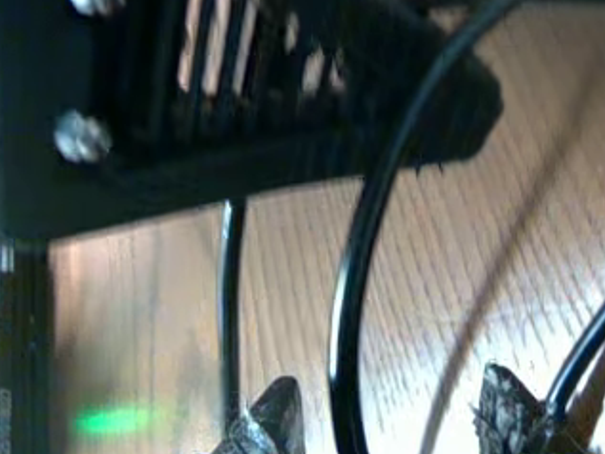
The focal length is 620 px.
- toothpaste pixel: Not in this picture
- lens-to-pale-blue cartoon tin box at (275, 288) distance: No pale-blue cartoon tin box in this image
